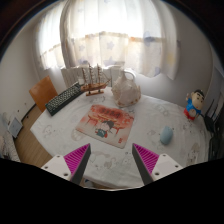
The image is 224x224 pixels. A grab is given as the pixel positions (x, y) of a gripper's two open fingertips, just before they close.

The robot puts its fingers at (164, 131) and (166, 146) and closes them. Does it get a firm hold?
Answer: No

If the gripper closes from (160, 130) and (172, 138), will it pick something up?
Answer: Yes

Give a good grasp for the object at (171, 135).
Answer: [[160, 131], [172, 139]]

